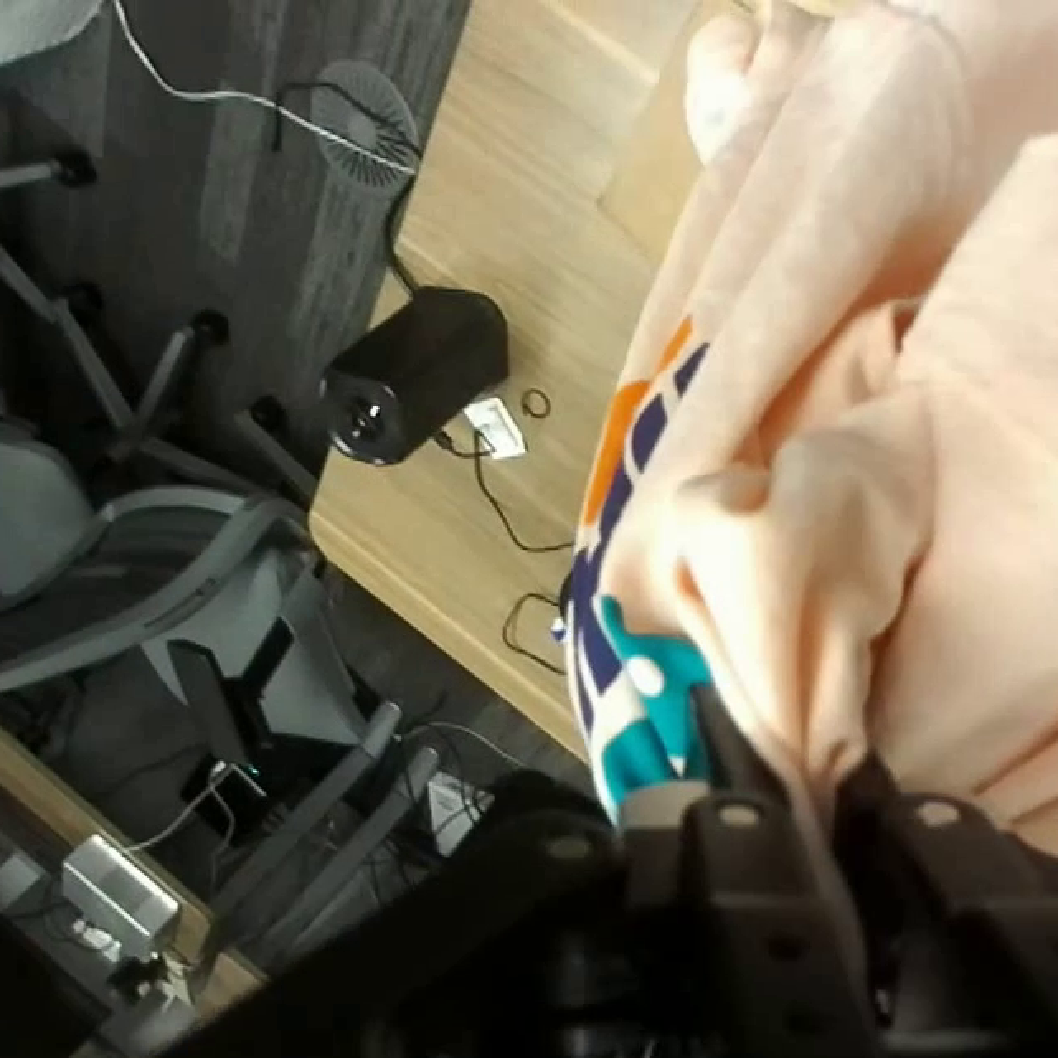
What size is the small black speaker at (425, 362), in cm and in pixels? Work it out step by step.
Actual size: about 19.9 cm
Opposite edges: (330, 438), (498, 306)
Size in pixels = sqrt((498 - 330)^2 + (438 - 306)^2) = 214 px
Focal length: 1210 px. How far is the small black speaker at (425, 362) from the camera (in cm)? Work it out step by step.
Depth = focal length * actual size / size in pixels = 1210 * 19.9 / 214 = 112.5 cm
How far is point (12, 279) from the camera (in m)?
2.684
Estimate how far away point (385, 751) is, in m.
3.266
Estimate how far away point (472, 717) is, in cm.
299.2
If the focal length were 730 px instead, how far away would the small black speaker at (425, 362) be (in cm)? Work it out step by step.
Depth = focal length * actual size / size in pixels = 730 * 19.9 / 214 = 67.9 cm
